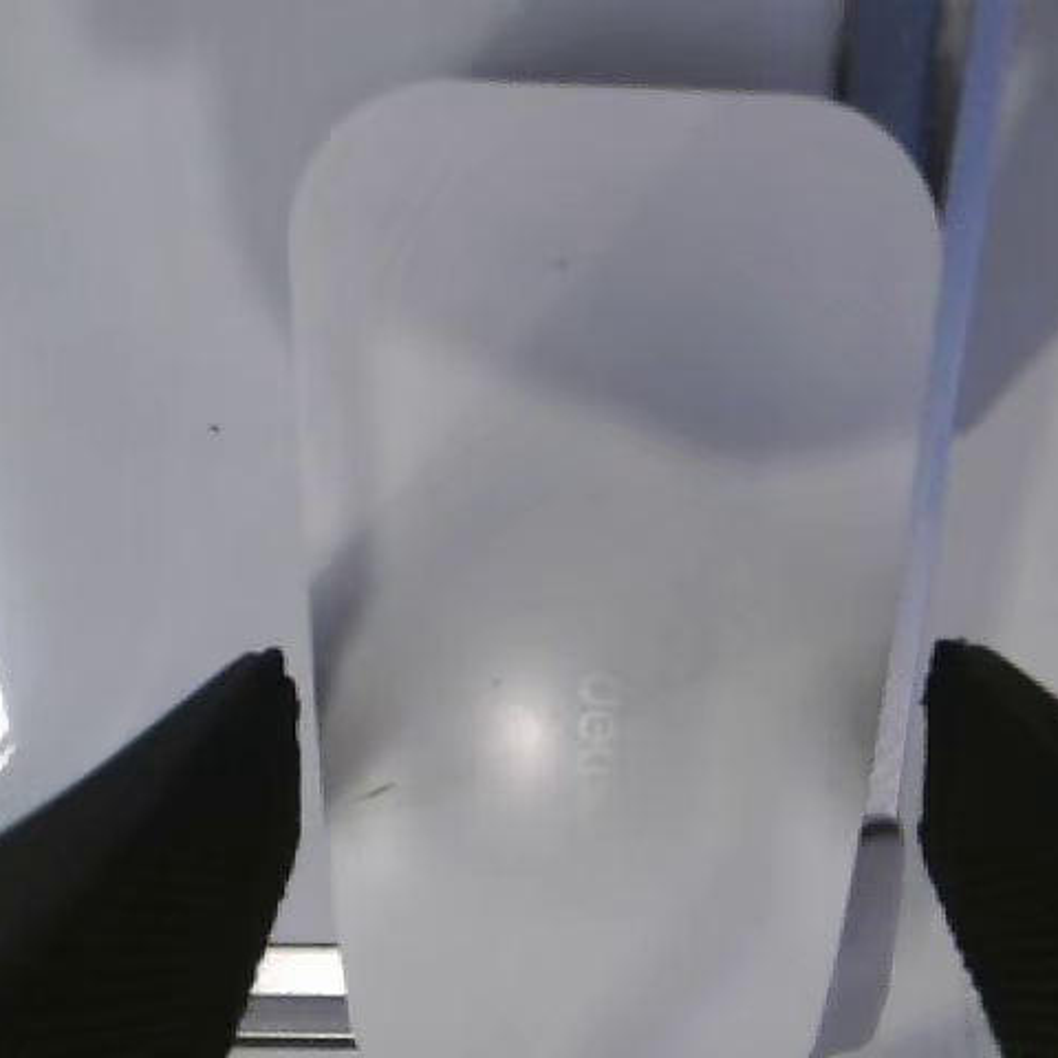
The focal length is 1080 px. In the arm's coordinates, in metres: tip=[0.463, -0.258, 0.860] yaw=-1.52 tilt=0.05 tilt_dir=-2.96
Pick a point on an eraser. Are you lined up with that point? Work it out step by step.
Eraser: at (613, 552)
Spot straight below the gripper: (607, 715)
Gap right in the picture ≈ 0.001 m
Gap up in the picture ≈ 0.022 m
Picture right, in the arm's axes = (cos(yaw), sin(yaw)) = (cos(-1.52), sin(-1.52)) = (0.051, -0.999)
Picture up, in the arm's axes = (-sin(yaw), cos(yaw)) = (0.999, 0.051)
Move = gap right × picture right + gap up × picture up = 0.001 × (0.051, -0.999) + 0.022 × (0.999, 0.051) = (0.022, 0.000) m
Goal = tip + move = (0.463, -0.258) + (0.022, 0.000) = (0.485, -0.258) m
Length of the move = √(0.022² + 0.000²) = 0.022 m
Lined up (within 0.02 m)? 0.022 ≥ 0.02, so no
